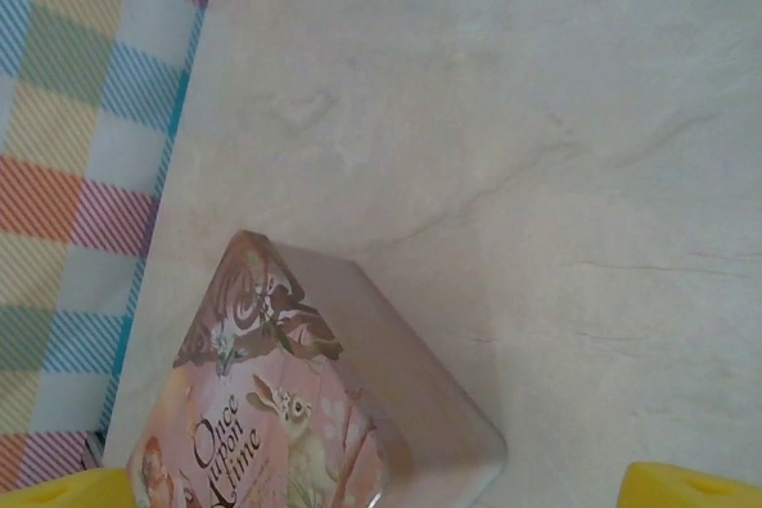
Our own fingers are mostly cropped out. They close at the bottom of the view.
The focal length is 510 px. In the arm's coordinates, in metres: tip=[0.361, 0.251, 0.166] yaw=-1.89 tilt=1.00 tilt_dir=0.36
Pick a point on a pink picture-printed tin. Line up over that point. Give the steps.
Pink picture-printed tin: at (311, 448)
Spot straight below the gripper: (647, 456)
Gap right in the picture ≈ -0.108 m
Gap up in the picture ≈ 0.003 m
Picture right, in the arm's axes = (cos(yaw), sin(yaw)) = (cos(-1.89), sin(-1.89)) = (-0.314, -0.949)
Picture up, in the arm's axes = (-sin(yaw), cos(yaw)) = (0.949, -0.314)
Move = gap right · picture right + gap up · picture up = -0.108 · (-0.314, -0.949) + 0.003 · (0.949, -0.314) = (0.037, 0.102) m
Target = tip + move = (0.361, 0.251) + (0.037, 0.102) = (0.398, 0.353) m
Distance to move = √(0.037² + 0.102²) = 0.109 m
Lined up before the move (within 0.02 m)? 0.109 ≥ 0.02, so no
